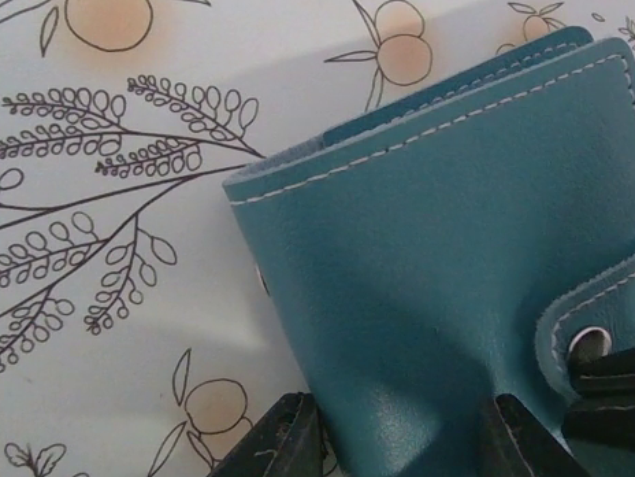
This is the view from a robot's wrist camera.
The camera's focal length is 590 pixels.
Could you estimate how far pixel (11, 233) is from the camera (centimetres)? Number only. -> 8.6
Could you estimate how far pixel (115, 55) is from the camera (centimetres)? Number only. -> 8.8
Could you estimate how far pixel (48, 444) is from the camera (centimetres)? Number only. -> 8.9
Could you estimate how far pixel (315, 78) is from the camera (centimetres)? Number only. -> 9.7
